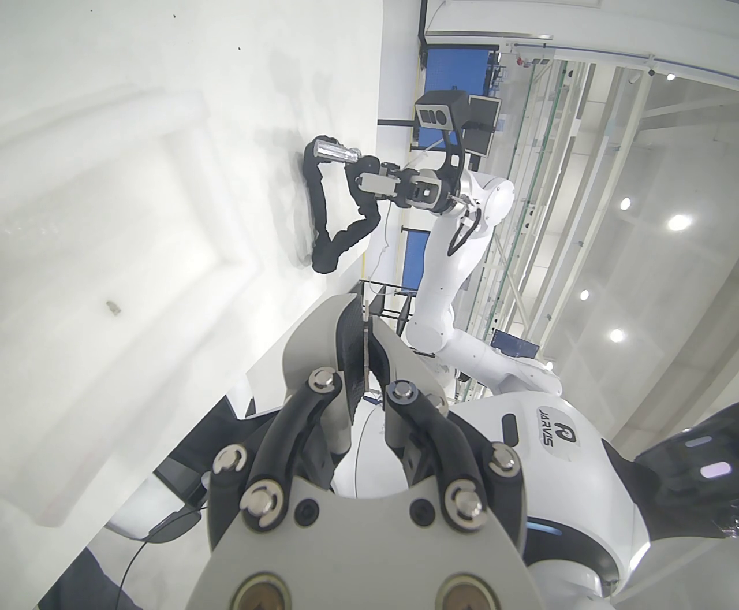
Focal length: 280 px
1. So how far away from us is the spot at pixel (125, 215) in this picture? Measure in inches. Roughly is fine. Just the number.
7
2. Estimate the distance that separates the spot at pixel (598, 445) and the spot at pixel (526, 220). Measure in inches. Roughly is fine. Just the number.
211
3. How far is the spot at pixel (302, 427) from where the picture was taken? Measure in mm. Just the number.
78
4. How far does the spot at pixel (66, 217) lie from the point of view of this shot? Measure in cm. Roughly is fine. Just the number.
15
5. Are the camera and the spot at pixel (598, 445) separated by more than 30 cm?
yes
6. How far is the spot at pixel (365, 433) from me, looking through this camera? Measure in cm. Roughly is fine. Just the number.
54
